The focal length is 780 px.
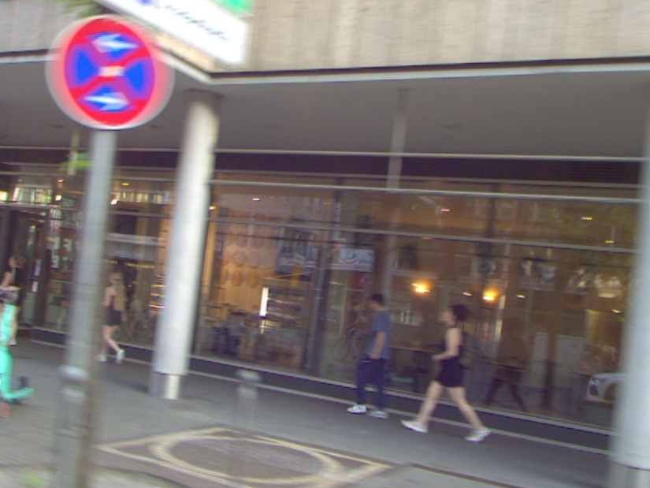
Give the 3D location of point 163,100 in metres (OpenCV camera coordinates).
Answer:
(-0.89, -0.76, 4.34)

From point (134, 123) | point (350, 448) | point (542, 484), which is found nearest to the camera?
point (134, 123)

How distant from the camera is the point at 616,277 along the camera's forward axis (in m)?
16.3

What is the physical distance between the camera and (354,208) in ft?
44.7

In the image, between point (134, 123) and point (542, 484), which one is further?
point (542, 484)

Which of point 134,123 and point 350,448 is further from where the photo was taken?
point 350,448

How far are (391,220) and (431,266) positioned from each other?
7.00 feet

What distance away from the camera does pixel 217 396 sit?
34.7 ft

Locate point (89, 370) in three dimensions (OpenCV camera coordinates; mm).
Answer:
(-1512, 779, 4915)

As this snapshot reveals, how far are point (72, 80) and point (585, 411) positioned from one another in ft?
34.4

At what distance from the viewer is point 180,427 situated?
8.14 m

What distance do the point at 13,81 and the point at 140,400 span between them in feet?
15.1

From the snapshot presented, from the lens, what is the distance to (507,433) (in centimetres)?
1072

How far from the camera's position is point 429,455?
26.8 ft

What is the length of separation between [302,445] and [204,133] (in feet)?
13.3

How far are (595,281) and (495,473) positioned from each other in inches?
410

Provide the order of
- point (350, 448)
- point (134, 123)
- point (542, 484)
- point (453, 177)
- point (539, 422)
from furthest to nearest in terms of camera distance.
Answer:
point (453, 177) > point (539, 422) > point (350, 448) > point (542, 484) > point (134, 123)

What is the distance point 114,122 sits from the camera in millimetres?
4262

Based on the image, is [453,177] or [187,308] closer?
[187,308]

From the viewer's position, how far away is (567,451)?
1011 centimetres

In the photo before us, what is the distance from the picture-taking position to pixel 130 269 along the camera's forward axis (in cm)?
2238

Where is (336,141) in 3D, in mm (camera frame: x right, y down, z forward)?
(165, -1458, 11785)

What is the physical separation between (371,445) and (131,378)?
4571mm
